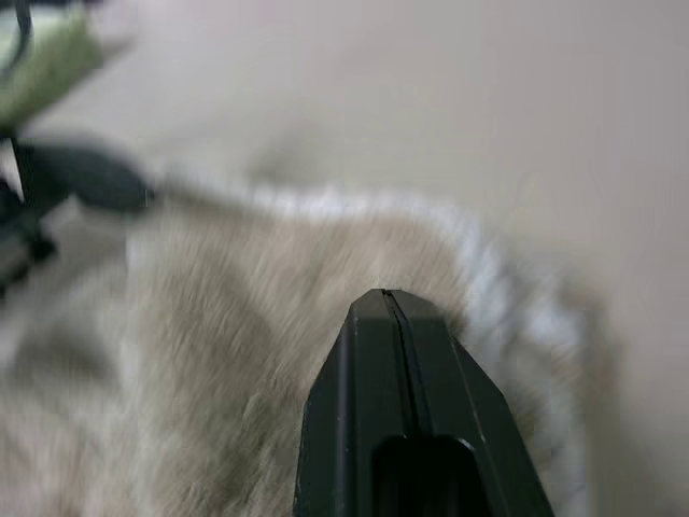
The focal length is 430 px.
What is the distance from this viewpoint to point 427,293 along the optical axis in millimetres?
97

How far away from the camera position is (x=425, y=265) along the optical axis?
0.335 ft

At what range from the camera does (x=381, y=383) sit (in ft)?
0.207

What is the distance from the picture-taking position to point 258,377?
0.090 metres

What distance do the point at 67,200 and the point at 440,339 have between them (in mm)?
150

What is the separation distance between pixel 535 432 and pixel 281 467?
4.8 centimetres

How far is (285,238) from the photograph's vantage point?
12.1cm

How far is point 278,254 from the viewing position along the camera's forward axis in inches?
4.61

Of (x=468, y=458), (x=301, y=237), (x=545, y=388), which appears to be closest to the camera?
(x=468, y=458)

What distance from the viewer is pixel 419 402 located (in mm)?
62

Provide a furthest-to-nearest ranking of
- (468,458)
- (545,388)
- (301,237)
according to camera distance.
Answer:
(301,237) → (545,388) → (468,458)

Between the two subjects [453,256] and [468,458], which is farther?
[453,256]

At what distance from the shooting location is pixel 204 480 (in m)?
0.076

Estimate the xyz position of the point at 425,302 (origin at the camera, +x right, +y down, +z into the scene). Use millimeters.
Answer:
(17, 9, 82)

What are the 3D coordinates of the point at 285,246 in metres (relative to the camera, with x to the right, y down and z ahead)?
(-0.014, -0.003, 0.119)

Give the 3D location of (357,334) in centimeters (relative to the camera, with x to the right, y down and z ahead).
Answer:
(0.3, 1.3, 7.1)

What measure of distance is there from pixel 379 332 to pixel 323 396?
0.014m

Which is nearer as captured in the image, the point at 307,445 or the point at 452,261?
the point at 307,445

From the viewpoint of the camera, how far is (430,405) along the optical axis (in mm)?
61

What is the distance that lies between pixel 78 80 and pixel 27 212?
35.9 centimetres

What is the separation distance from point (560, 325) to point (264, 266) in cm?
7.3

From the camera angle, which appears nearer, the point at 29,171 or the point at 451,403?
the point at 451,403

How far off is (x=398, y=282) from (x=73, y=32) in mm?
477
